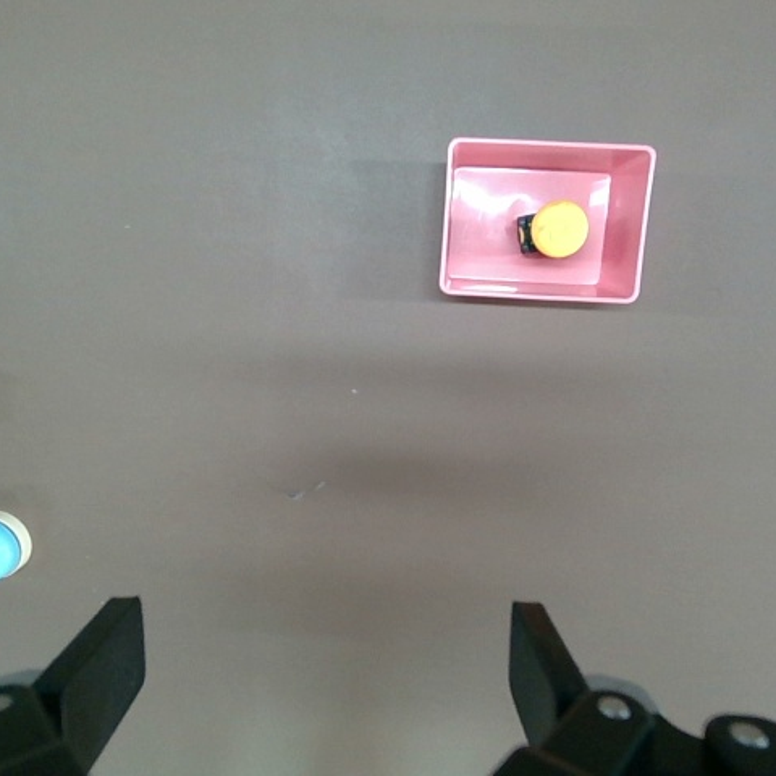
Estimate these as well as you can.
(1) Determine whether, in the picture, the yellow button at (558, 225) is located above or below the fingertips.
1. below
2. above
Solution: 2.
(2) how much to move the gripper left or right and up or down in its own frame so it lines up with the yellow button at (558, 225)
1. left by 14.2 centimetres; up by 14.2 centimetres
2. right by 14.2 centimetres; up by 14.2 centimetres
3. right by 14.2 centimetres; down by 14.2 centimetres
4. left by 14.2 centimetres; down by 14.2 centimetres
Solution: 2.
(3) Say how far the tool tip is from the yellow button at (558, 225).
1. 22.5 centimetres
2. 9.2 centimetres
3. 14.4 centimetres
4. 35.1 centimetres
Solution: 4.
